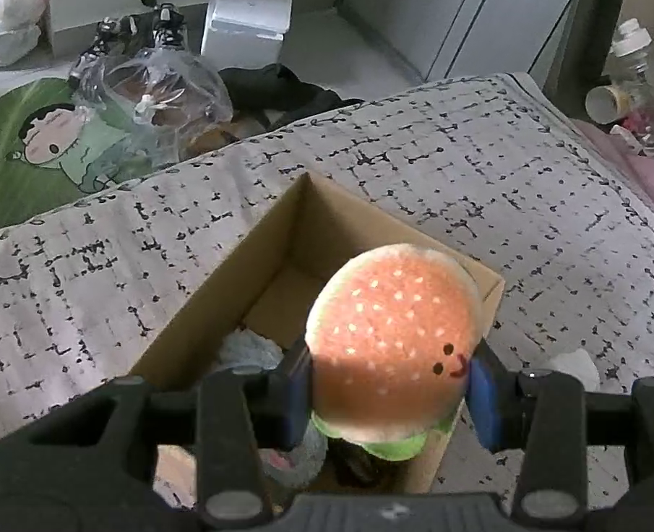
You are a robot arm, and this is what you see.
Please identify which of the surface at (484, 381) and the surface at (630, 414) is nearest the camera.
The surface at (630, 414) is in front.
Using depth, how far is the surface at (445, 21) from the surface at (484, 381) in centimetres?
Just about 137.0 centimetres.
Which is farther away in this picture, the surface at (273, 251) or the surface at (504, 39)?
The surface at (504, 39), it's more distant.
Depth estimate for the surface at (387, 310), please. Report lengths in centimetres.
12.5 centimetres.
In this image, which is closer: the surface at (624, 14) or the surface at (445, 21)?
I'd say the surface at (624, 14).
